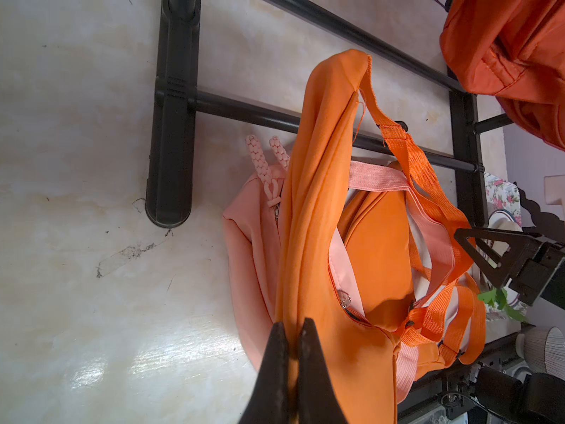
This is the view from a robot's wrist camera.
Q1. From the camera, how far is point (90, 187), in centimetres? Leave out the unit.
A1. 21.6

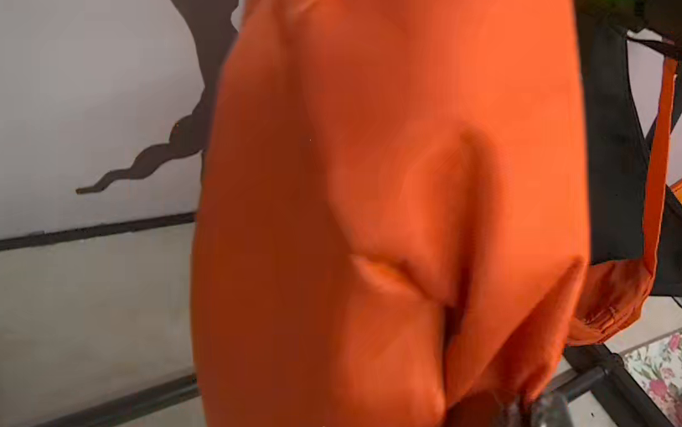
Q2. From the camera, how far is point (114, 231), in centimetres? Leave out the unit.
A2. 72.3

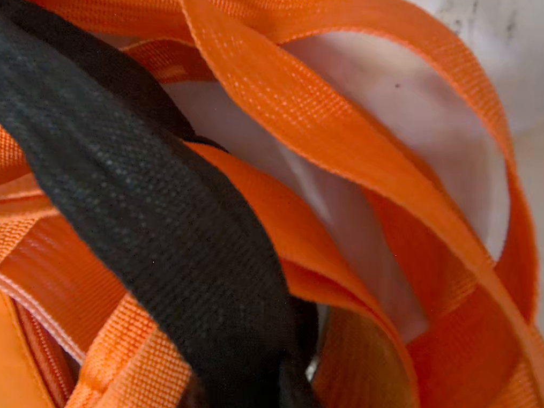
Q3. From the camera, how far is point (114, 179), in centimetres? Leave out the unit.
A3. 6.9

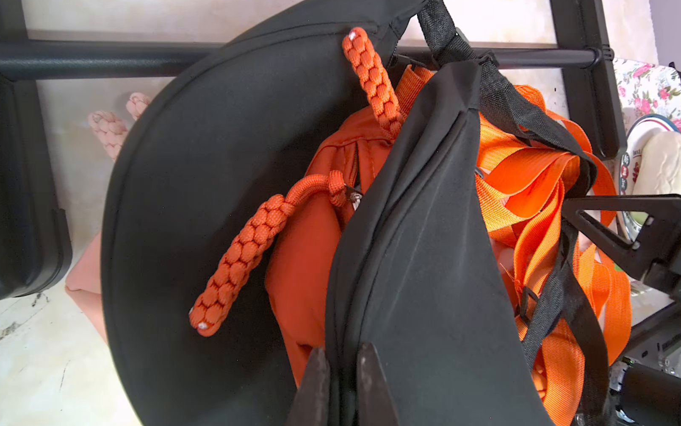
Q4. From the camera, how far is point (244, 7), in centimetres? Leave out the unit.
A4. 21.7

